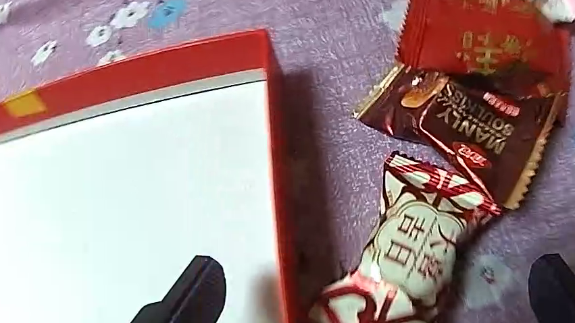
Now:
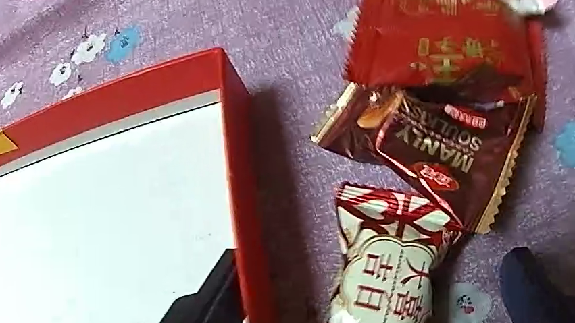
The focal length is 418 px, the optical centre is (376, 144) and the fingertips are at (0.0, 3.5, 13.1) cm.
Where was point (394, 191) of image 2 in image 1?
[438, 167]
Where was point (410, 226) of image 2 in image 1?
[447, 200]
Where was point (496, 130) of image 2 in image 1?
[527, 120]
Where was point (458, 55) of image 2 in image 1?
[497, 50]
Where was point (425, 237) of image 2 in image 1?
[458, 211]
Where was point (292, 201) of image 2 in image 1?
[331, 171]
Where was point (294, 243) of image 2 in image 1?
[329, 209]
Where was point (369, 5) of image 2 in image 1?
out of view
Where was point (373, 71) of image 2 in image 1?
[422, 56]
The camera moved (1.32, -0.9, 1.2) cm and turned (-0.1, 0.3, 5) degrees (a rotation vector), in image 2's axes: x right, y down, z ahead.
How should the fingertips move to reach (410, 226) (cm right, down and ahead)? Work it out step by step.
Same point in image 1: (447, 200)
Lens distortion: small
Without the rotation = (447, 200) rotated by (0.1, -0.3, -5) degrees = (449, 193)
Parallax in x = 449 − 410 = 39 px
Pixels from centre = 449 − 376 = 73 px
Depth = (focal length × move right − pixels from centre × move ahead) / parallax = (418 × 1.32 − 73 × 1.2) / 39 = (551.76 − 87.6) / 39 = 464.16 / 39 = 11.9 cm
Right of the camera = (x − centre x) × depth / focal length = (410 − 376) × 11.9 / 418 = 1.0 cm
Down from the camera = (y − centre y) × depth / focal length = (226 − 144) × 11.9 / 418 = 2.3 cm
From the fingertips = (right, down, depth) − fingertips = (1.0, 2.3, 11.9) − (0.0, 3.5, 13.1) = (1.0, -1.2, -1.2) cm
Between the fingers? maybe
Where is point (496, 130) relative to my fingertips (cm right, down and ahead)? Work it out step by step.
Same point in image 1: (527, 120)
Lens distortion: too large to triangulate
Estimated depth ≈ 12.7 cm
Right of the camera ≈ 3.8 cm
Down from the camera ≈ -0.4 cm
From the fingertips = (right, down, depth) − fingertips = (3.8, -0.4, 12.7) − (0.0, 3.5, 13.1) = (3.8, -3.9, -0.4) cm
Between the fingers? no
